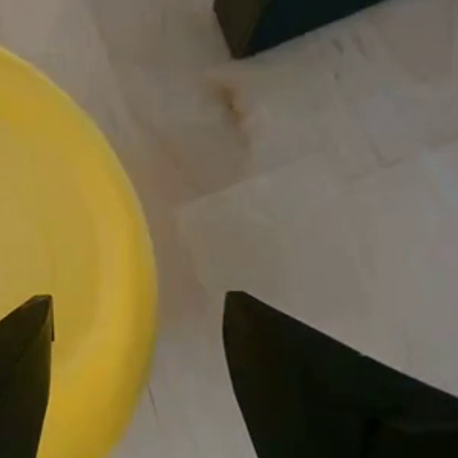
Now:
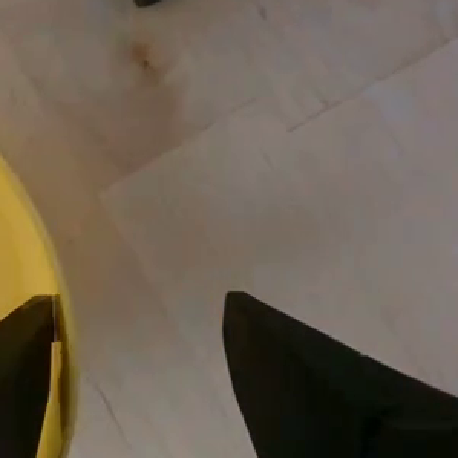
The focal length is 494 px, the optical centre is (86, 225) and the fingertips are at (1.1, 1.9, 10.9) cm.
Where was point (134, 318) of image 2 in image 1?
[188, 323]
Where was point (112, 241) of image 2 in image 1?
[179, 253]
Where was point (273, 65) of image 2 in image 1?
[339, 123]
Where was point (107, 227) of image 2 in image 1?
[177, 240]
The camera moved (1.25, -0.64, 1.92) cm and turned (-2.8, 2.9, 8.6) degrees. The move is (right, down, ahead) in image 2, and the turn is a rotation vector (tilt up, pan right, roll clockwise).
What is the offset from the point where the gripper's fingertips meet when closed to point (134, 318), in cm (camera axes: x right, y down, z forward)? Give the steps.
Same point in image 1: (188, 323)
Lens distortion: small
Without the rotation = (188, 323) rotated by (2.8, -2.9, -8.6) degrees = (173, 283)
Disparity in x = 173 - 134 = 39 px
Pixels from centre = 173 - 86 = 87 px
Depth = (focal length · move right - pixels from centre · move ahead) / disparity = (494 · 1.25 - 87 · 1.92) / 39 = (617.5 - 167.04) / 39 = 450.46 / 39 = 11.6 cm
Right of the camera = (x - centre x) · depth / focal length = (134 - 86) · 11.6 / 494 = 1.1 cm
Down from the camera = (y - centre y) · depth / focal length = (318 - 225) · 11.6 / 494 = 2.2 cm
From the fingertips = (right, down, depth) - fingertips = (1.1, 2.2, 11.6) - (1.1, 1.9, 10.9) = (0.0, 0.3, 0.7) cm
Between the fingers? maybe
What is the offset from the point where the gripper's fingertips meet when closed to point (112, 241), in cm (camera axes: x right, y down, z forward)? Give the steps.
Same point in image 1: (179, 253)
Lens distortion: small
Without the rotation = (179, 253) rotated by (2.8, -2.9, -8.6) degrees = (155, 217)
Disparity in x = 155 - 112 = 43 px
Pixels from centre = 155 - 86 = 69 px
Depth = (focal length · move right - pixels from centre · move ahead) / disparity = (494 · 1.25 - 69 · 1.92) / 43 = (617.5 - 132.48) / 43 = 485.02 / 43 = 11.3 cm
Right of the camera = (x - centre x) · depth / focal length = (112 - 86) · 11.3 / 494 = 0.6 cm
Down from the camera = (y - centre y) · depth / focal length = (241 - 225) · 11.3 / 494 = 0.4 cm
From the fingertips = (right, down, depth) - fingertips = (0.6, 0.4, 11.3) - (1.1, 1.9, 10.9) = (-0.5, -1.5, 0.4) cm
Between the fingers? maybe
